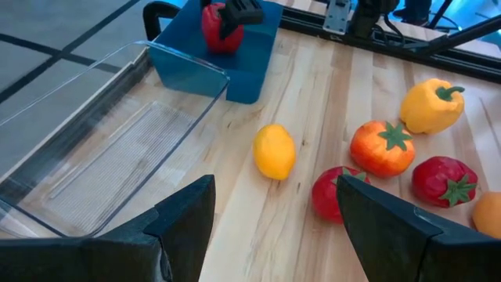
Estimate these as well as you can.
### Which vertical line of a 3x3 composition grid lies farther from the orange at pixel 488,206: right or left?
left

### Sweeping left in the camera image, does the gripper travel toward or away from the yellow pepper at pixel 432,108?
away from

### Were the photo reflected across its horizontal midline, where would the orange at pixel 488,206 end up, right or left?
right

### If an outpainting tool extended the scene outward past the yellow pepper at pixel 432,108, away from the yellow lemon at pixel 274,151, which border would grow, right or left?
right

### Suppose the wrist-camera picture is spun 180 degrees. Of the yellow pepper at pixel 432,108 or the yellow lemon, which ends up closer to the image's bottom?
the yellow pepper

